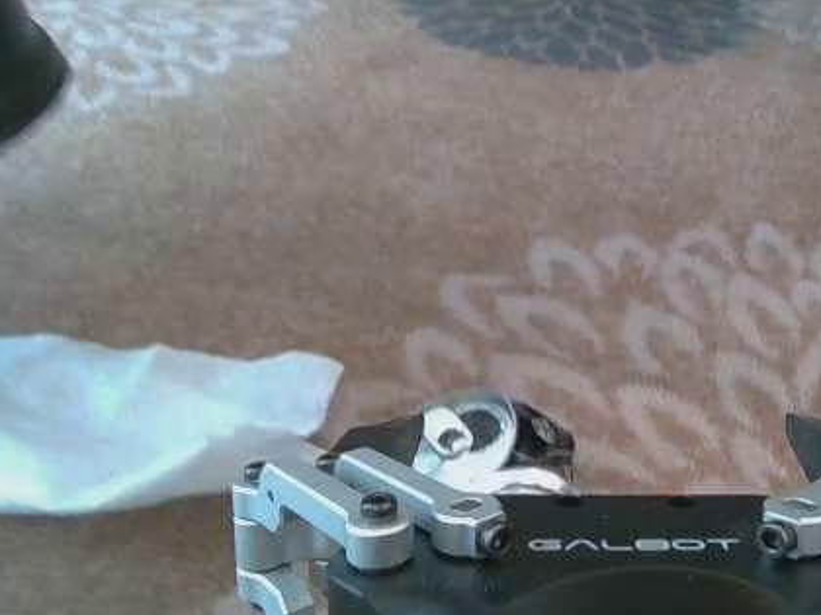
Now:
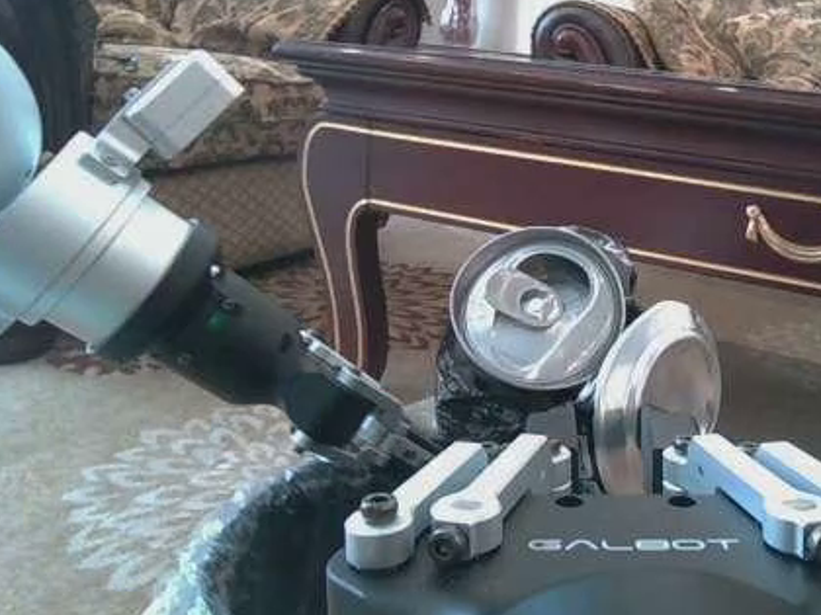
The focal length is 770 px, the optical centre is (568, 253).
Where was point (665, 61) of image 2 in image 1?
out of view
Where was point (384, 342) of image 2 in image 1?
out of view
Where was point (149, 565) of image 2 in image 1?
out of view
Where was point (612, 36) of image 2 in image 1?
out of view
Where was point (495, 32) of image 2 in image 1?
out of view
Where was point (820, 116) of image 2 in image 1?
out of view
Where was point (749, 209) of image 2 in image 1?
out of view
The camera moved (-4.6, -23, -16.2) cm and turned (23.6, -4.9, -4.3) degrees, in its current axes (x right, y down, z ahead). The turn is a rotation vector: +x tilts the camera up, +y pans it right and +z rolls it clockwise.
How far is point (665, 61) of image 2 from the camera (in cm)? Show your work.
Match in image 1: out of view, so can't triangulate
Depth by eye: about 210.6 cm
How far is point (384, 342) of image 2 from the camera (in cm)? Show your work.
Match in image 1: out of view, so can't triangulate
Depth by eye: about 111.6 cm
